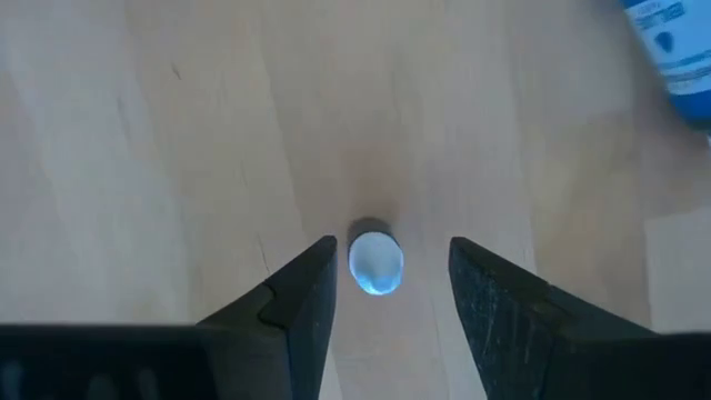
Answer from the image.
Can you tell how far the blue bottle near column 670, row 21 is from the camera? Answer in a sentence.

The depth is 117 millimeters.

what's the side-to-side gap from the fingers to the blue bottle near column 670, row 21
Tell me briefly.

93 millimeters right, approximately.

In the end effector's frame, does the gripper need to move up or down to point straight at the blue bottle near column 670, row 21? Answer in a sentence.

It's up in the gripper's frame.

